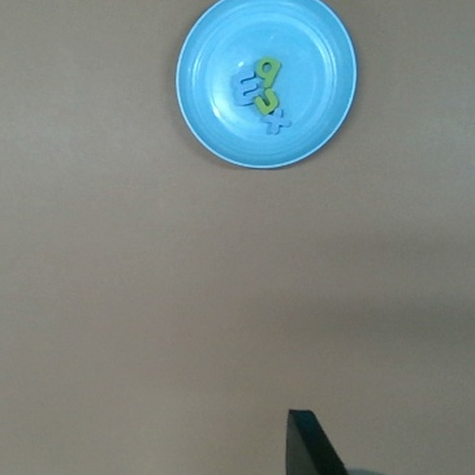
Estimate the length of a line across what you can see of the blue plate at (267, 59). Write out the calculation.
Physical size ≈ 19.9 cm
Edge pixels: (176, 76), (355, 76)
Apparent size = 355 - 176 = 179 px
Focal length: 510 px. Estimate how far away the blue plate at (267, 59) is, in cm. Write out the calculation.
Depth = focal length * physical size / apparent size = 510 * 19.9 / 179 = 56.7 cm
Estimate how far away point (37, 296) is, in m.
0.664
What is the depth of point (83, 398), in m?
0.677
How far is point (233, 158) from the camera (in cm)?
58.7
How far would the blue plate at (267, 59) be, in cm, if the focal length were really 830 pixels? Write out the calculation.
Depth = focal length * physical size / apparent size = 830 * 19.9 / 179 = 92.3 cm
